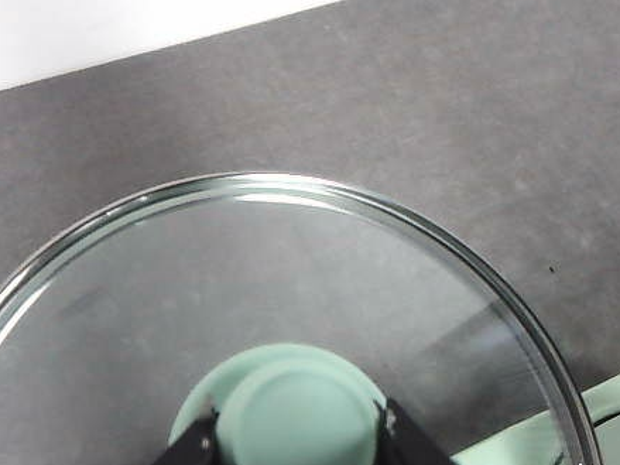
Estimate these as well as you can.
Prompt: From this vantage point, how far off is the spot at (198, 462) in inches?
Response: 3.7

Prompt: Tell me which of the spot at (321, 198) and the spot at (3, 48) is more distant from the lens.
Response: spot at (3, 48)

Prompt: Let me know the depth of the spot at (407, 183). Give it in inches.
Response: 19.2

Prompt: Is the spot at (301, 421) further away from the camera than the spot at (305, 91)?
Response: no

Prompt: How far is the spot at (321, 156) from where the picture was taken in inches?
Response: 19.3

